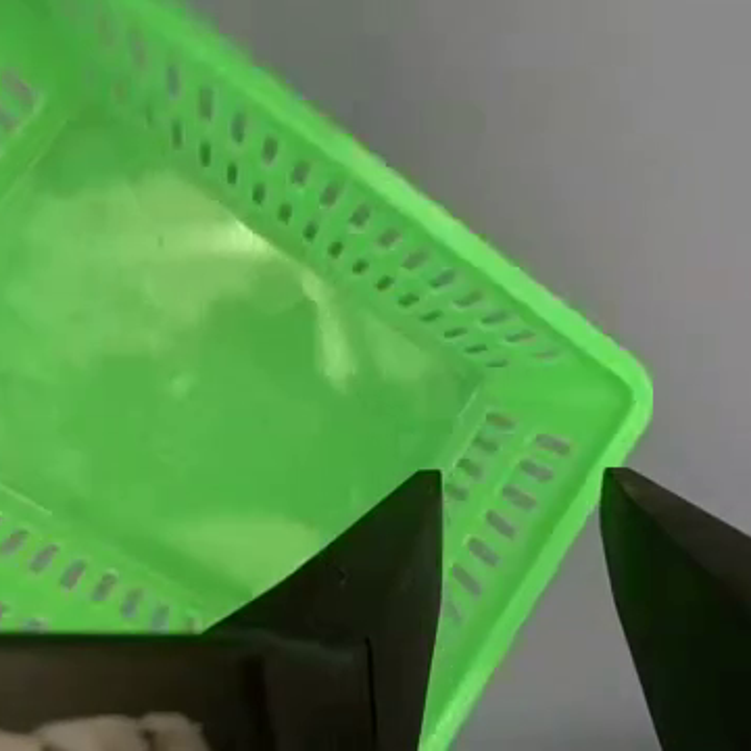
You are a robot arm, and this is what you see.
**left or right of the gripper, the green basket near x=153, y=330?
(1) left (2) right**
1

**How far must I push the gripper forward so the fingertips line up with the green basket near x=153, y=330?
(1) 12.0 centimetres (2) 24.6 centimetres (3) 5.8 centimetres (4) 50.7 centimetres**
3

